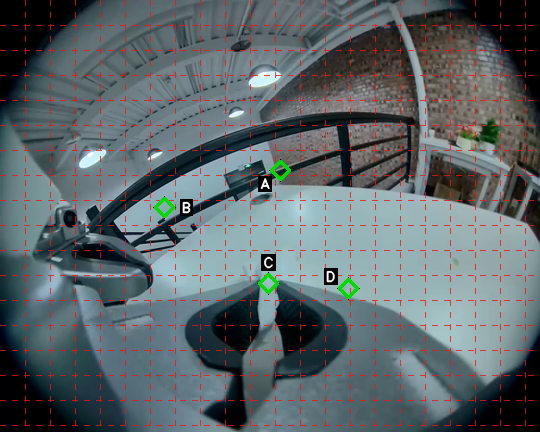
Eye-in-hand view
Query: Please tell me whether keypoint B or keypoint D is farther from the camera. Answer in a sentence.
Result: Depth comparison of keypoint B and keypoint D: the farther is keypoint B.
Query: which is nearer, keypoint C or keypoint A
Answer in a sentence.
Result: When keypoint C and keypoint A are compared by distance to the camera, the closer is keypoint C.
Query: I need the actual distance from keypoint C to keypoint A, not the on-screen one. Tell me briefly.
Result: Between keypoint C and keypoint A, the distance is 58.3cm.
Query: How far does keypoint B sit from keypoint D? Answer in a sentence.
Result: Keypoint D and keypoint B sit about 583.2cm from each other.
